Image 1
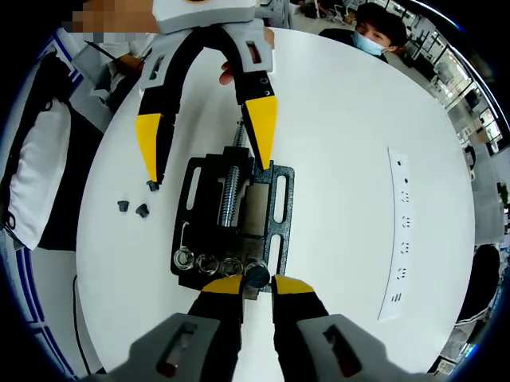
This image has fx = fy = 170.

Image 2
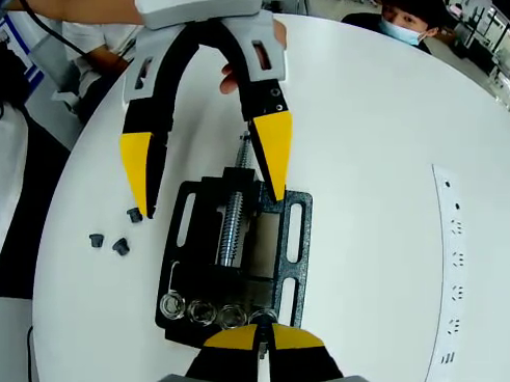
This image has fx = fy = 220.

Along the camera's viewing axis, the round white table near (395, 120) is 0.263 m out.
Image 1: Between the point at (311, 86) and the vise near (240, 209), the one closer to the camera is the vise near (240, 209).
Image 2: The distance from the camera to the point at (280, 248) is 0.184 m.
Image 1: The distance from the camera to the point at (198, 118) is 0.231 m.
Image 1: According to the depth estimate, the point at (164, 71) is 0.083 m from the camera.
